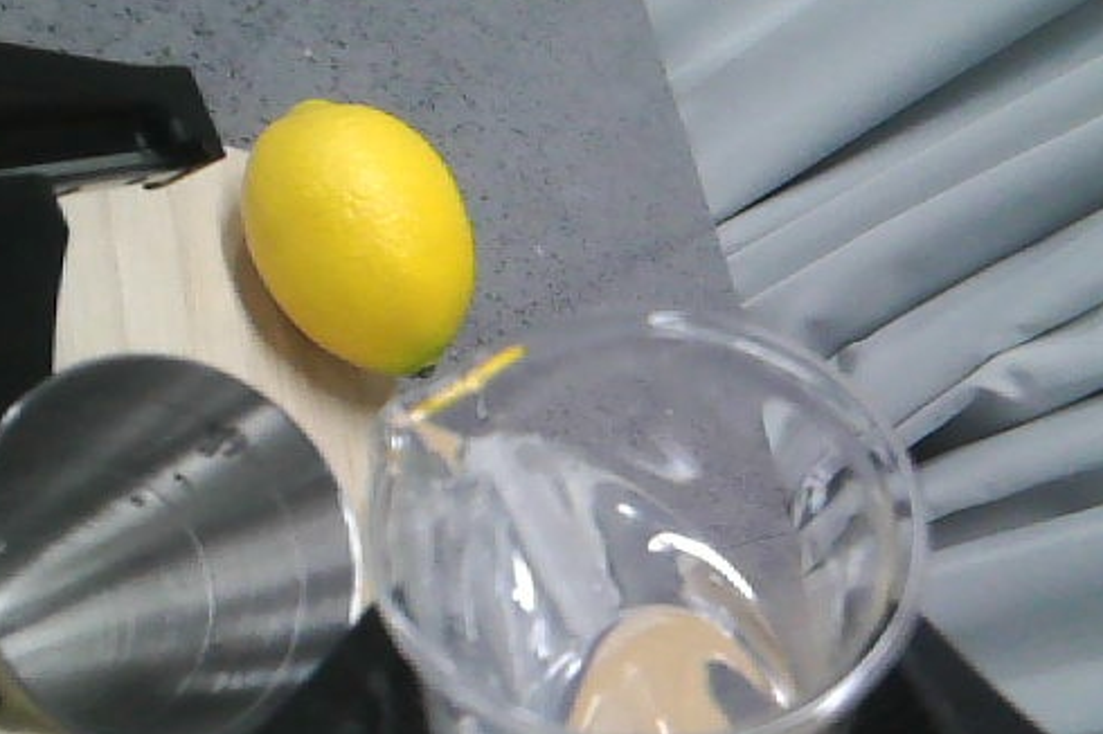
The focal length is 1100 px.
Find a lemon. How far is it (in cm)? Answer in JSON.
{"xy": [354, 219], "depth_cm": 30.9}
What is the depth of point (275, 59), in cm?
41.6
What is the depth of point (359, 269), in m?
0.31
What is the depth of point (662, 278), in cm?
61.1
